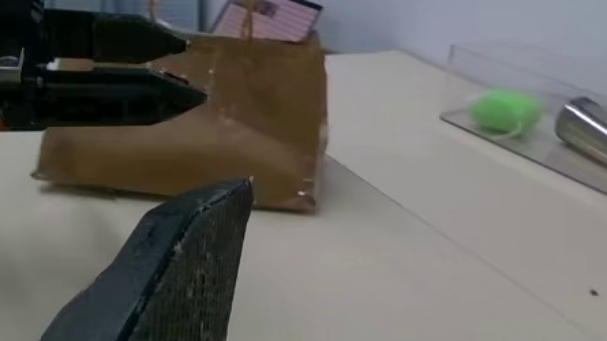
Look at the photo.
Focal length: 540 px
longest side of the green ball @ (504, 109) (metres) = 0.085
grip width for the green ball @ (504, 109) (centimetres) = 5.2
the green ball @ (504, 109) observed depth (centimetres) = 63.1
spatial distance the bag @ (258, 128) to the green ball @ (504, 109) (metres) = 0.326
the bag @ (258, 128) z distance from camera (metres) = 0.411
